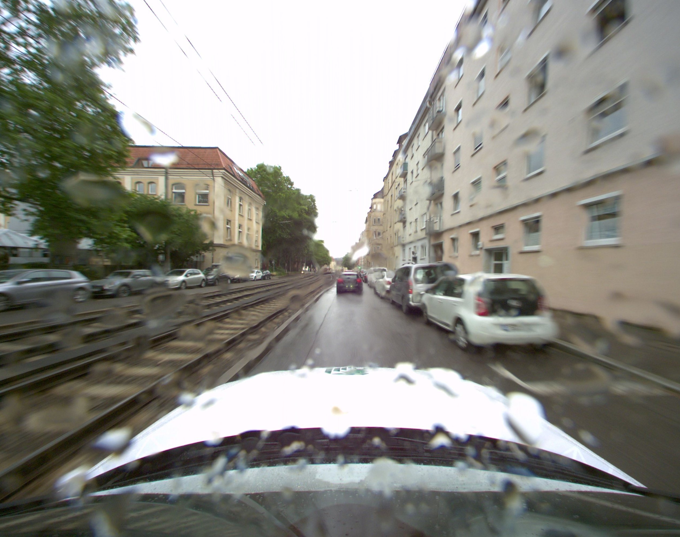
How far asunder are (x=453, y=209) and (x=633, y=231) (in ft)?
36.7

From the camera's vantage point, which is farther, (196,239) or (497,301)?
(196,239)

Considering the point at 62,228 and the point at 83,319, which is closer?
the point at 83,319

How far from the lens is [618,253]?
6.48 m

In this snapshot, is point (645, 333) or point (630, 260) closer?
point (645, 333)

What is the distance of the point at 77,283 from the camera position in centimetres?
1134

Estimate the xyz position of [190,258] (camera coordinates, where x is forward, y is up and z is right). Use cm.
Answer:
(2792, 105, -1587)

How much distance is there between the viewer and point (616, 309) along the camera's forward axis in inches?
256

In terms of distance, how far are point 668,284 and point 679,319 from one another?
2.37 feet

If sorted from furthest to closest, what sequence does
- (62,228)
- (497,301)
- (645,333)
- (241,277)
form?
(241,277)
(62,228)
(645,333)
(497,301)

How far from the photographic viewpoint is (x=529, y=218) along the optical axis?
9.79m

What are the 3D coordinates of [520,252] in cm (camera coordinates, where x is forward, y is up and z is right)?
(1015, 63, 709)

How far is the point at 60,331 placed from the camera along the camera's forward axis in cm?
626

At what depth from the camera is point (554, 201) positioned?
8.50 m

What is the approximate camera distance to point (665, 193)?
5489mm

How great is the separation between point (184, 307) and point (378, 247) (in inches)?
2190

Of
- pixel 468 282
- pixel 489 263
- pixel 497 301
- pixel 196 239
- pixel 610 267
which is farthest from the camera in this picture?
pixel 196 239

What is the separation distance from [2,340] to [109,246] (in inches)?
527

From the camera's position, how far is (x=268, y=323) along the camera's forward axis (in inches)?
302

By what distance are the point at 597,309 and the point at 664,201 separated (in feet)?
9.60

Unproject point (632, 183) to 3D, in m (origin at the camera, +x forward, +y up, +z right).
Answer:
(6.17, 2.02, 7.03)

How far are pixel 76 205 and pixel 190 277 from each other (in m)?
7.28

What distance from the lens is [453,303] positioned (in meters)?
5.35
